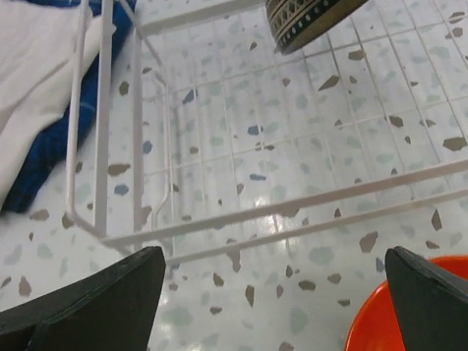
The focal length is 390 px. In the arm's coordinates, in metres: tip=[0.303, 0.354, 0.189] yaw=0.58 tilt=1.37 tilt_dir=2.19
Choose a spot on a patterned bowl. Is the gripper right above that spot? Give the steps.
Patterned bowl: pixel (309, 0)
Where the gripper would land: (312, 336)
Offset right in the picture ≈ 0.019 m
Offset up in the picture ≈ 0.178 m
Picture right, in the arm's axes = (cos(yaw), sin(yaw)) = (cos(0.58), sin(0.58)) = (0.836, 0.548)
Picture up, in the arm's axes = (-sin(yaw), cos(yaw)) = (-0.548, 0.836)
Move = offset right × picture right + offset up × picture up = 0.019 × (0.836, 0.548) + 0.178 × (-0.548, 0.836) = (-0.082, 0.159) m
New position = tip + move = (0.303, 0.354) + (-0.082, 0.159) = (0.221, 0.513) m
Distance to move = √((-0.082)² + 0.159²) = 0.179 m
Lined up (within 0.02 m)? 0.179 ≥ 0.02, so no
